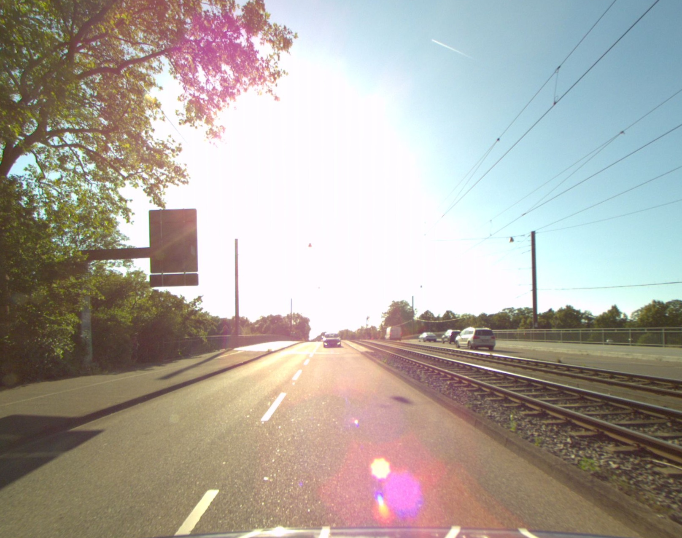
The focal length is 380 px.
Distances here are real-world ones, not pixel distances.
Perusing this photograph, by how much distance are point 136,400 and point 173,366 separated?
923 centimetres

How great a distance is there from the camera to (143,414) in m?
7.81

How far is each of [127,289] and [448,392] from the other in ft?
58.8

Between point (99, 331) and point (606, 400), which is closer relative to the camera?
point (606, 400)

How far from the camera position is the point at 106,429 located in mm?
6560

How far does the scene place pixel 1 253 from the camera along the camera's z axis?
33.4 feet

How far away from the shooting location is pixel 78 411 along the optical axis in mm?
7356

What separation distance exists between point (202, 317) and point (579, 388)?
25.6 meters

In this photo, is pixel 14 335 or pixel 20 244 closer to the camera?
pixel 14 335

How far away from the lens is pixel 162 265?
14997 millimetres

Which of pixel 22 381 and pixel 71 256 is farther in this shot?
pixel 71 256

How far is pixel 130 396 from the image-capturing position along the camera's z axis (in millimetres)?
9112

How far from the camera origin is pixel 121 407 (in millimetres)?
7820

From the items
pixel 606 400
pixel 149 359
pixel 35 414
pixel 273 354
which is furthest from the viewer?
pixel 273 354

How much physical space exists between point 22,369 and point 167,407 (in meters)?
5.13

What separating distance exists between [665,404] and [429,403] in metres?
4.28

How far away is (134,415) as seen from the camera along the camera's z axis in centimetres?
773

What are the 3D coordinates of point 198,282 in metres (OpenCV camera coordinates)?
(-5.64, 0.56, 14.97)

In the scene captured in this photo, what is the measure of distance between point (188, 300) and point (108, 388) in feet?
40.6

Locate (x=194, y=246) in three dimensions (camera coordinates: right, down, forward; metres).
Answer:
(-5.80, -0.83, 15.21)

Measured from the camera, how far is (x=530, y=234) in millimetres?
41496

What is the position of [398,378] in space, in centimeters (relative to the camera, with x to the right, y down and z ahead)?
(175, 342, 1158)

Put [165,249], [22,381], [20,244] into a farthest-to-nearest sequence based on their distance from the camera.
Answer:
[165,249]
[20,244]
[22,381]
